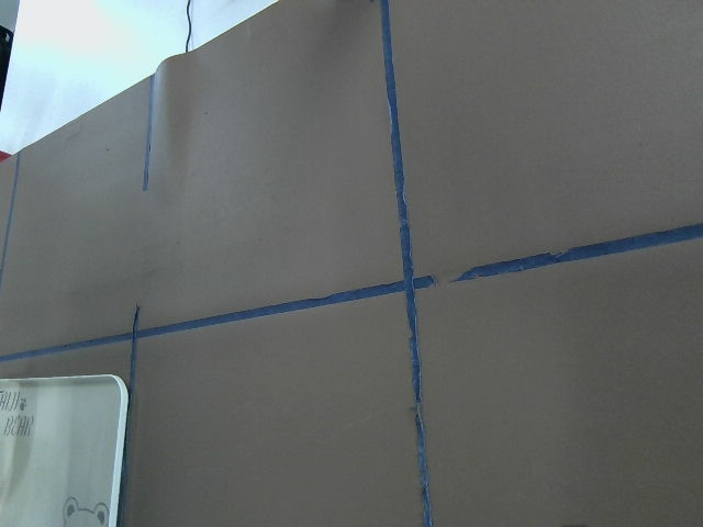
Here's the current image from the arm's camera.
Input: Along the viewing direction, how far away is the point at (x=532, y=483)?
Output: Somewhere near 375 mm.
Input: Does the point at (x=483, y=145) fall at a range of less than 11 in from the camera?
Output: no
